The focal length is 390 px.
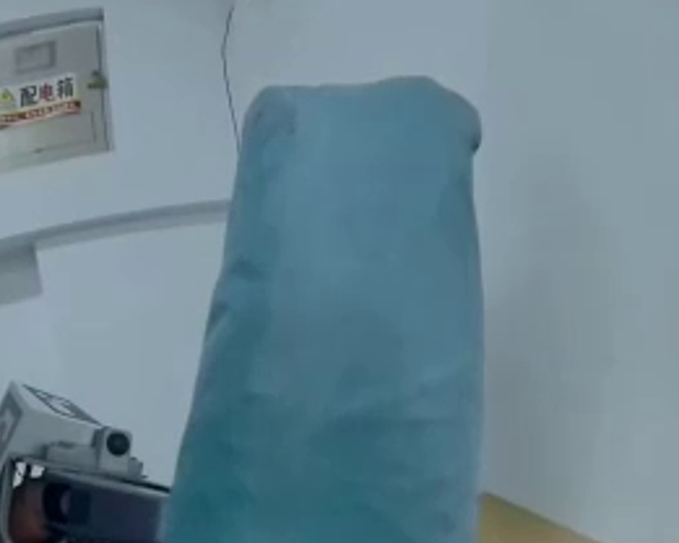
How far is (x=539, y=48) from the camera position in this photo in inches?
18.66

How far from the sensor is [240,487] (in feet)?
0.21

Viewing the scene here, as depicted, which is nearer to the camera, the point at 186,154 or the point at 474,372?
the point at 474,372

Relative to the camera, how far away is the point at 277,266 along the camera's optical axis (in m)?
0.08

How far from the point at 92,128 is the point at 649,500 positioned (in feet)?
5.03

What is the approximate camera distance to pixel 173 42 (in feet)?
3.98

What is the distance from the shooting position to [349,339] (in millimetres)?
70

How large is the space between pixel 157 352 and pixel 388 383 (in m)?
1.19

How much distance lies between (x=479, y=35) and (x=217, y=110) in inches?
35.43

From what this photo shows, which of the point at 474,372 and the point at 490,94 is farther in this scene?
the point at 490,94

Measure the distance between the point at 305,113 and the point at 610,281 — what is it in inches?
18.31

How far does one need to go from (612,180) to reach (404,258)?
0.46 metres

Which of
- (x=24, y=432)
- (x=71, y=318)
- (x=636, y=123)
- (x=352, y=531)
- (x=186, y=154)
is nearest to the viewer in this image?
(x=352, y=531)

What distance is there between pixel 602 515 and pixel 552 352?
23.2 centimetres

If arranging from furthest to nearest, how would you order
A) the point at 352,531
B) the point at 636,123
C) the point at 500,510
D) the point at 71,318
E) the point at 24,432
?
the point at 71,318 → the point at 500,510 → the point at 636,123 → the point at 24,432 → the point at 352,531

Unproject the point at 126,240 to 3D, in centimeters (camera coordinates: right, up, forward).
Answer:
(-62.7, 11.6, 110.9)

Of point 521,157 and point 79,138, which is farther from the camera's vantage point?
point 79,138

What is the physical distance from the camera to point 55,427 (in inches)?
8.17

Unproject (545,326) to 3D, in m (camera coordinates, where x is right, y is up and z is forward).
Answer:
(0.282, -0.064, 0.506)

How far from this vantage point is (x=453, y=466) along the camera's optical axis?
0.223 feet

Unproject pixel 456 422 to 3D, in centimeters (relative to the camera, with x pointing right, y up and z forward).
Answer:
(2.3, -2.8, 7.1)

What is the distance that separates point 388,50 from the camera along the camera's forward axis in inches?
29.52

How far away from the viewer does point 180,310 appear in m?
1.14
